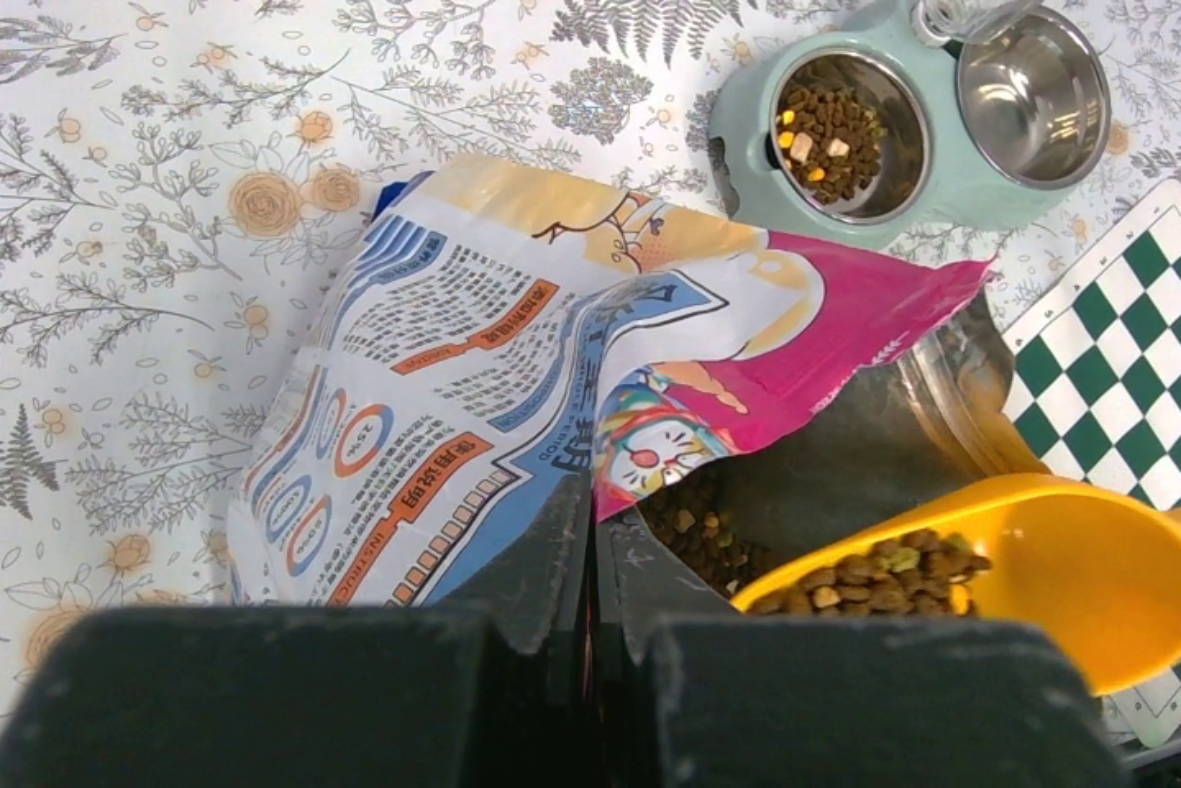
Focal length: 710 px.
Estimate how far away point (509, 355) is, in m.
0.20
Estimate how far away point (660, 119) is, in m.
0.48
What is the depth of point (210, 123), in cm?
40.8
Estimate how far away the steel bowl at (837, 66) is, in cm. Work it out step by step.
Physical size ≈ 12.0 cm
Opposite edges: (786, 71), (915, 200)
Apparent size = √((915 − 786)² + (200 − 71)²) = 182 px
Depth = focal length × physical size / apparent size = 710 × 12.0 / 182 = 46.8 cm
